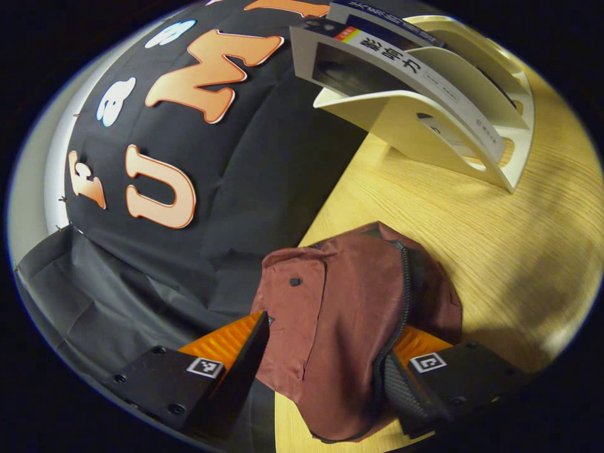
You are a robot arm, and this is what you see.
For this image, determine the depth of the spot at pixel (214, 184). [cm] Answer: 53.1 cm
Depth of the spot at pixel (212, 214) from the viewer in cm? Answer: 59.5 cm
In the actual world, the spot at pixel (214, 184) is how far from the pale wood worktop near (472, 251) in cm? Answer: 59.6 cm
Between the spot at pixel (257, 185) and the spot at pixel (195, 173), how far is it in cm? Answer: 19.0 cm
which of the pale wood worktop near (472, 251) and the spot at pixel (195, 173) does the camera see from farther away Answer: the spot at pixel (195, 173)
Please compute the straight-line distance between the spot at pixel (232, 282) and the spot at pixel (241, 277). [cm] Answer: 4.4 cm
